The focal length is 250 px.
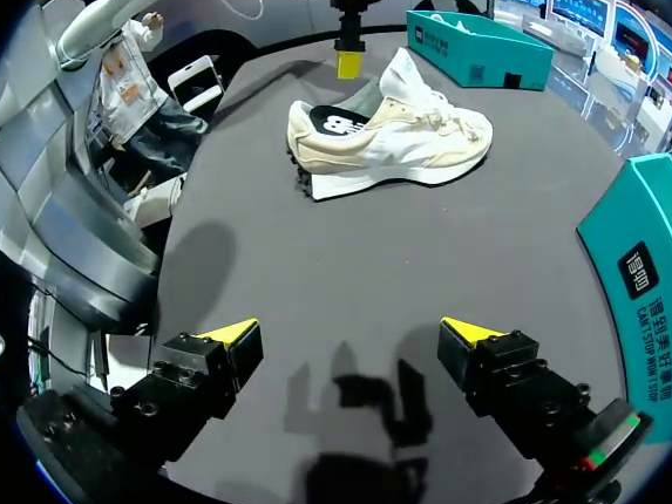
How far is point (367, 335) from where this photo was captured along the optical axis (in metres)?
0.232

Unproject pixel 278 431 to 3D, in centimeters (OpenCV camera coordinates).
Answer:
(-5.9, 18.2, 19.7)

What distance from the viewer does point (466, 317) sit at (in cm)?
22.0

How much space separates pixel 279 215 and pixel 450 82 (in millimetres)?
498

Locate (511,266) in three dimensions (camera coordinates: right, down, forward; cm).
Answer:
(19.9, 2.0, 23.1)

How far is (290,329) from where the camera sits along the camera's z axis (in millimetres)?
249

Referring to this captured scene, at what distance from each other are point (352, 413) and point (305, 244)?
0.638 feet

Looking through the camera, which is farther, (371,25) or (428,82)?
(371,25)

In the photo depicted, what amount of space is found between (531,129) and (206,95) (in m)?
2.206

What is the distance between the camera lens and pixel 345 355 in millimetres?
227

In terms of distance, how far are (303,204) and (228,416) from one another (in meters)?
0.280

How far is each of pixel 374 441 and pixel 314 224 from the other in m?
0.253

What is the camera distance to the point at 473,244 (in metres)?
0.254

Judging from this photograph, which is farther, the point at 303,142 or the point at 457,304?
the point at 303,142

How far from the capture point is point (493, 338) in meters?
0.072

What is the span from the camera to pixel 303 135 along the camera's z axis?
0.820 feet

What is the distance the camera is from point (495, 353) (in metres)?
0.064

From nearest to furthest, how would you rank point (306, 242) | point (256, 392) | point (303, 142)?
1. point (256, 392)
2. point (303, 142)
3. point (306, 242)

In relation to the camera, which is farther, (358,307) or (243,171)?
(243,171)

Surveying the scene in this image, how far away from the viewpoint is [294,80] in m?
0.549

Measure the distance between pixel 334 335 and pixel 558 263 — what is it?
284mm

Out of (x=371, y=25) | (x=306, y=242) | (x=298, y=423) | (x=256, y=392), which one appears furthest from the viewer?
(x=371, y=25)

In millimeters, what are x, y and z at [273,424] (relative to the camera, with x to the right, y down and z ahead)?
(-64, 176, 202)
